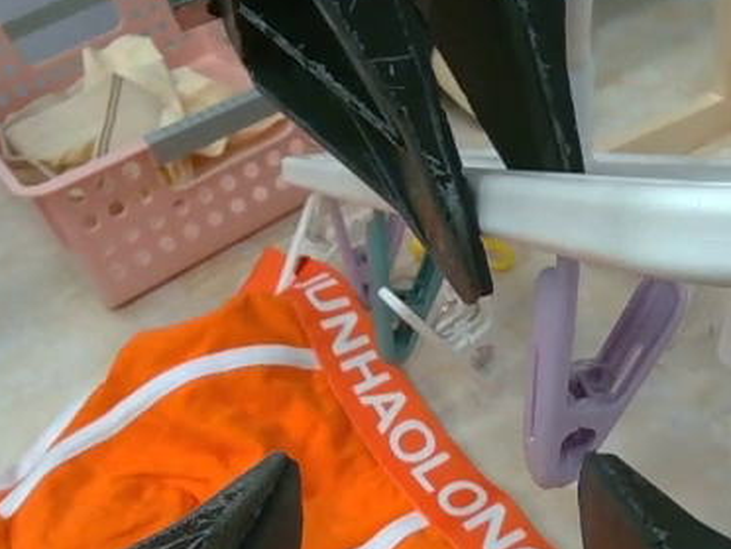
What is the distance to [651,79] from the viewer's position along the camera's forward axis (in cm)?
54.1

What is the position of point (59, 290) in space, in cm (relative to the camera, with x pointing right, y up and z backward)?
(-17.5, -1.0, -51.6)

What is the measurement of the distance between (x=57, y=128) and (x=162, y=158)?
7.27 inches

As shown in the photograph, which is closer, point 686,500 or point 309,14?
point 309,14

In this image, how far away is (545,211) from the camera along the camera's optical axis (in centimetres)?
14.2

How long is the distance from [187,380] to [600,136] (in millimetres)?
287

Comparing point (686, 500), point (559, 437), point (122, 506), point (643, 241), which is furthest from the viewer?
point (122, 506)

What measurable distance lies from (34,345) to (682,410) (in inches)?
13.34

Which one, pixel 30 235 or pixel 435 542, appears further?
pixel 30 235

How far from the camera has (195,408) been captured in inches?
13.72

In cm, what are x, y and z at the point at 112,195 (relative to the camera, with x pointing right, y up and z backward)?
(-12.4, 3.8, -44.7)

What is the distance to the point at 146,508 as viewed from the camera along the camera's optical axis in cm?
33.4

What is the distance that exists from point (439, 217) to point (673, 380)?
0.690 ft

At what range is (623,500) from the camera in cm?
11.2

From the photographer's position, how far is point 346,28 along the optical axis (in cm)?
15.4

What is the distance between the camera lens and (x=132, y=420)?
14.17 inches

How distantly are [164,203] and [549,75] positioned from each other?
1.078 feet

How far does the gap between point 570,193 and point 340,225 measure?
0.235 metres

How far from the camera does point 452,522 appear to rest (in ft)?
0.995

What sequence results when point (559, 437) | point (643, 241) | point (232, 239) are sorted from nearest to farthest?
point (643, 241)
point (559, 437)
point (232, 239)

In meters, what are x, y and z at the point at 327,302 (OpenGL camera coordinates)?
(-0.016, -0.013, -0.386)

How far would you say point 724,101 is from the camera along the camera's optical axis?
45.6 centimetres
